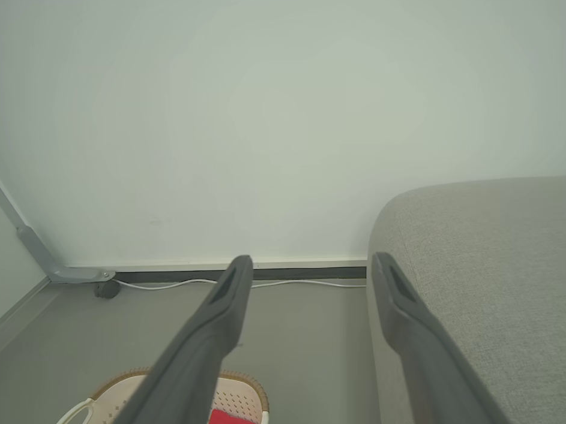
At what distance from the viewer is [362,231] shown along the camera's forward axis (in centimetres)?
77.7

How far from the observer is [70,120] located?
0.73 metres

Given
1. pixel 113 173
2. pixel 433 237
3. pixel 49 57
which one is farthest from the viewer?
pixel 113 173

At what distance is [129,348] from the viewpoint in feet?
2.46

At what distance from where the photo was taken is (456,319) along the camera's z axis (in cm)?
26.6

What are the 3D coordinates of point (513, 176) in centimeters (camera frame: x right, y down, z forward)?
(52.4, -8.3, 63.2)

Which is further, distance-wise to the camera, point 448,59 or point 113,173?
point 113,173

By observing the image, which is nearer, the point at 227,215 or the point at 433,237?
the point at 433,237

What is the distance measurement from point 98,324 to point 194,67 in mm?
729

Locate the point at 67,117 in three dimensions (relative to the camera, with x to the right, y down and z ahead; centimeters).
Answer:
(-49.8, -21.9, 72.8)

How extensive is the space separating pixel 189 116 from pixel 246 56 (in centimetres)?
18.3

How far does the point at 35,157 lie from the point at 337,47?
0.79 metres

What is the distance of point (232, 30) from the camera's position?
0.59 m

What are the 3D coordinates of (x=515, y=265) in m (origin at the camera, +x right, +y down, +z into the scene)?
(0.247, 0.056, 0.288)

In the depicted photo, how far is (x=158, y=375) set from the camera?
63 mm

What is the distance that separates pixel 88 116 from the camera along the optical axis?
0.72 meters

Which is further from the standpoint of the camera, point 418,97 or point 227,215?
point 227,215

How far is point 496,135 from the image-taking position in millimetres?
597

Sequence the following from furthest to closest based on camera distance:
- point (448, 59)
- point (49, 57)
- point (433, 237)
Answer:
point (49, 57) > point (448, 59) > point (433, 237)

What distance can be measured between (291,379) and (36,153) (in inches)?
32.88

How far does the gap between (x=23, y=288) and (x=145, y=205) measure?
0.46 meters

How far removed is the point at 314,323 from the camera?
0.73 metres

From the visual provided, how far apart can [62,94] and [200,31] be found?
1.181 feet
